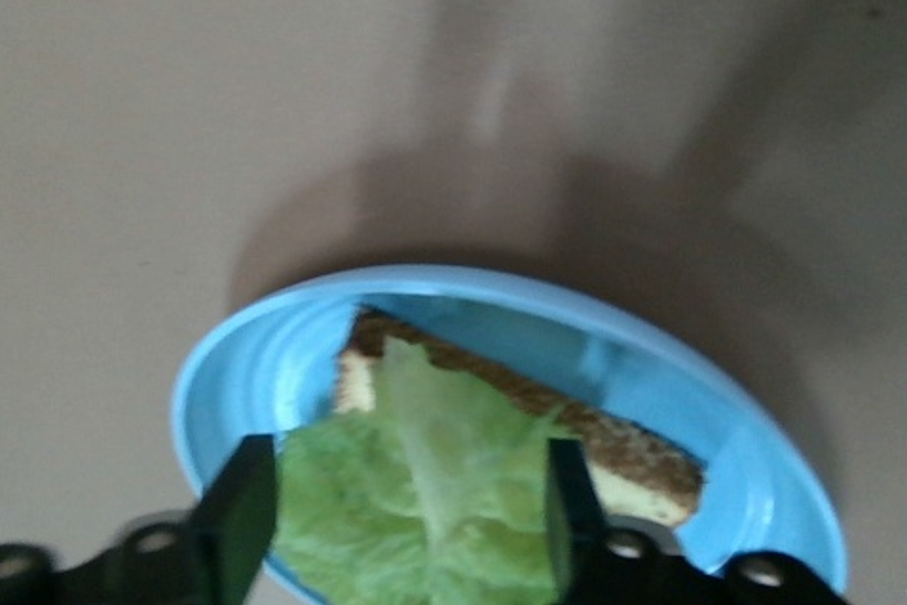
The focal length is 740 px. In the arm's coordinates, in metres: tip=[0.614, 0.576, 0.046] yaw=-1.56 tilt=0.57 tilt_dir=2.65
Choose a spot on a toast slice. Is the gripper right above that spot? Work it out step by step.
Toast slice: pixel (646, 478)
Going straight down, the gripper lands at: (451, 384)
Offset right in the image ≈ 0.052 m
Offset up in the image ≈ -0.030 m
Image right, in the arm's axes = (cos(yaw), sin(yaw)) = (cos(-1.56), sin(-1.56)) = (0.011, -1.000)
Image up, in the arm's axes = (-sin(yaw), cos(yaw)) = (1.000, 0.011)
Move = offset right × image right + offset up × image up = 0.052 × (0.011, -1.000) + (-0.030) × (1.000, 0.011) = (-0.029, -0.052) m
Target = tip + move = (0.614, 0.576) + (-0.029, -0.052) = (0.585, 0.524) m
Distance to move = √((-0.029)² + (-0.052)²) = 0.060 m
Lined up (within 0.02 m)? 0.060 ≥ 0.02, so no
